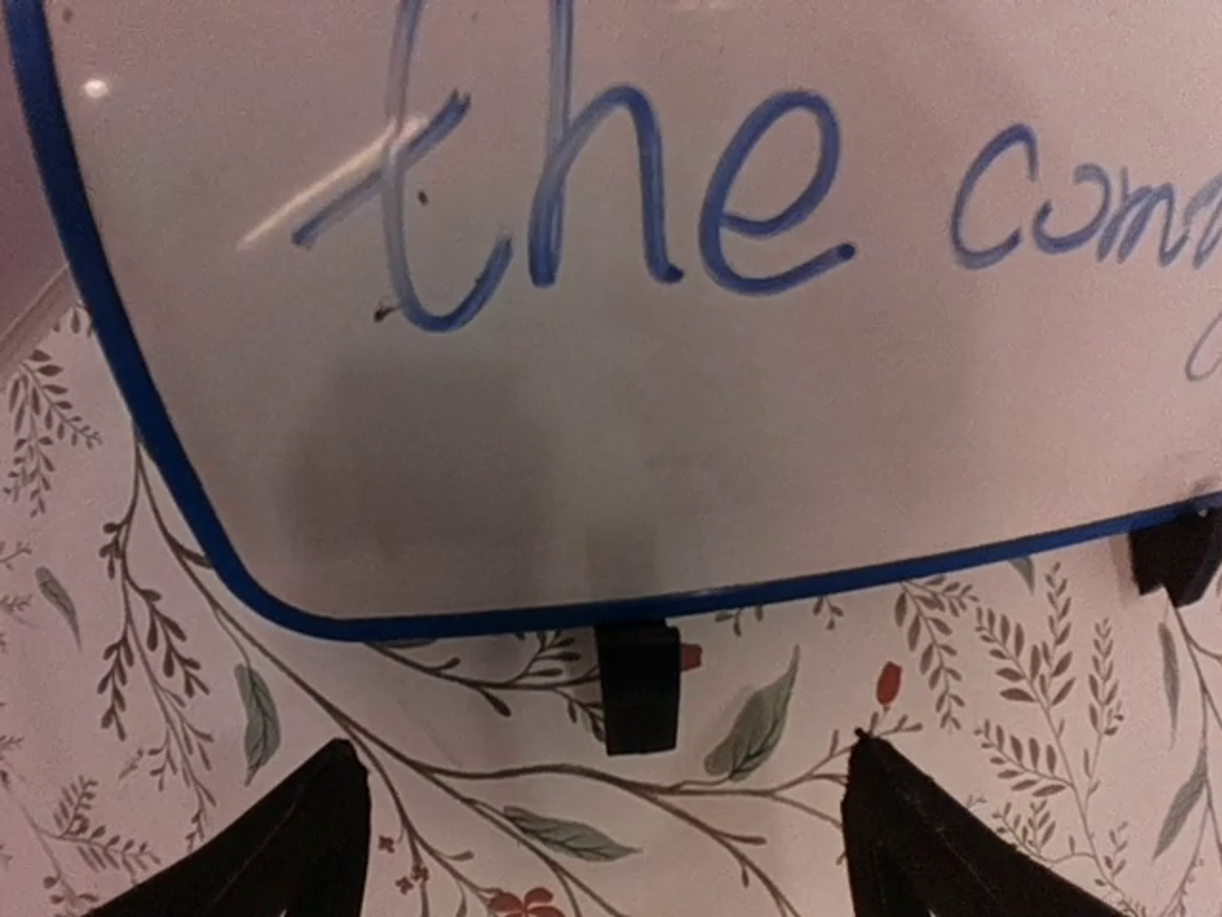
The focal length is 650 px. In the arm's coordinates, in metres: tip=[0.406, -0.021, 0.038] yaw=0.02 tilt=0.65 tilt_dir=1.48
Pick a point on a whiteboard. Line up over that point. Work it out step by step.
Whiteboard: at (562, 304)
Where the gripper would land: (599, 753)
Error right in the image ≈ -0.008 m
Error up in the image ≈ 0.064 m
Image right, in the arm's axes = (cos(yaw), sin(yaw)) = (cos(0.02), sin(0.02)) = (1.000, 0.020)
Image up, in the arm's axes = (-sin(yaw), cos(yaw)) = (-0.020, 1.000)
Move = error right · image right + error up · image up = -0.008 · (1.000, 0.020) + 0.064 · (-0.020, 1.000) = (-0.009, 0.064) m
Target = tip + move = (0.406, -0.021) + (-0.009, 0.064) = (0.397, 0.043) m
Distance to move = √((-0.009)² + 0.064²) = 0.065 m
Lined up already (within 0.02 m)? 0.065 ≥ 0.02, so no
